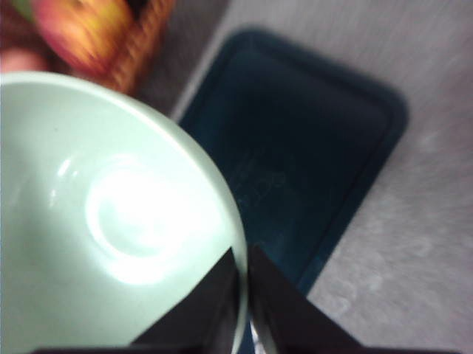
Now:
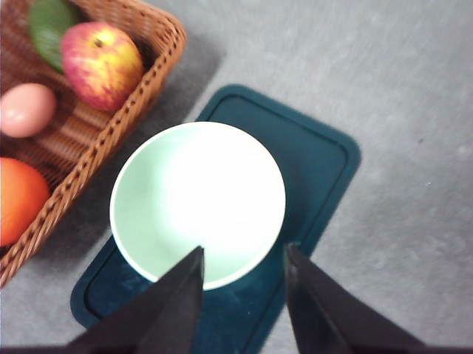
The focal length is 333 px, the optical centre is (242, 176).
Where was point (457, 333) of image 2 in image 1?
out of view
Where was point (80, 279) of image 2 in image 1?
hidden
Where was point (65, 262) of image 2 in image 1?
hidden
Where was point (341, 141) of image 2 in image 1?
[384, 98]
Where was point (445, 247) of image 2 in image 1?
out of view
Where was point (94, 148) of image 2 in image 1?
hidden
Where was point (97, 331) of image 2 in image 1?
on the gripper
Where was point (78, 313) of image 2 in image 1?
hidden
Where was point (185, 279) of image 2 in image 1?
on the gripper
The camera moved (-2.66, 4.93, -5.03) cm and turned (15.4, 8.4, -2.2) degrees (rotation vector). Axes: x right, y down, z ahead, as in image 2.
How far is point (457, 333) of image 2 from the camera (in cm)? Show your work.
Match in image 1: out of view, so can't triangulate
Depth ≈ 27.0 cm
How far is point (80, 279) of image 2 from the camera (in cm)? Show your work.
Match in image 1: hidden, so can't triangulate
Depth ≈ 29.2 cm
